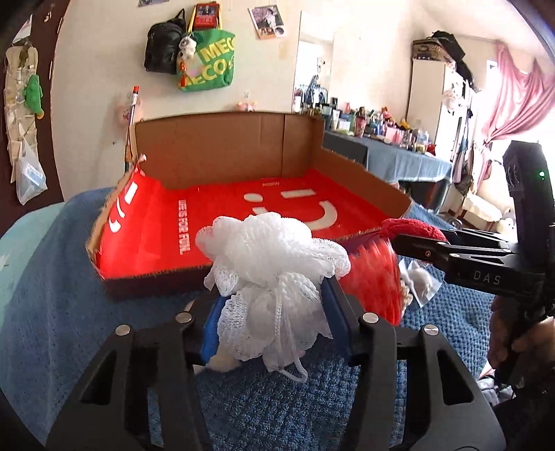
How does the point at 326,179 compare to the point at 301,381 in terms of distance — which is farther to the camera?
the point at 326,179

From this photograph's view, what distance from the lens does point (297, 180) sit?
447 millimetres

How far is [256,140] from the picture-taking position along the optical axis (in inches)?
15.21

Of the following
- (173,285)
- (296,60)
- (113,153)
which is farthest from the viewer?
(296,60)

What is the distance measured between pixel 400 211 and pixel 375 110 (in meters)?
1.825

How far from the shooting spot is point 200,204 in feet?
1.067

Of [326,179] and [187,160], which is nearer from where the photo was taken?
[187,160]

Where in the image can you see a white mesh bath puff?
(274, 250)

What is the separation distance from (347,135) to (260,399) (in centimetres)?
135.5

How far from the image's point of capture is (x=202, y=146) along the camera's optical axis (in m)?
0.352

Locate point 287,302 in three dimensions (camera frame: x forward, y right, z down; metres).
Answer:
(0.099, 0.006, 0.039)

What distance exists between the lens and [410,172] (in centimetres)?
115.3

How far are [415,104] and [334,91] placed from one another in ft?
3.238

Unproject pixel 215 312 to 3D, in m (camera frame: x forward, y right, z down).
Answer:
(0.083, -0.026, 0.039)

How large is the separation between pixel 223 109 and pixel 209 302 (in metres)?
1.359

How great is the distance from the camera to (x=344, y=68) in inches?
51.40

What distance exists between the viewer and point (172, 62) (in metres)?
0.811

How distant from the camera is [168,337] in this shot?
0.204 ft
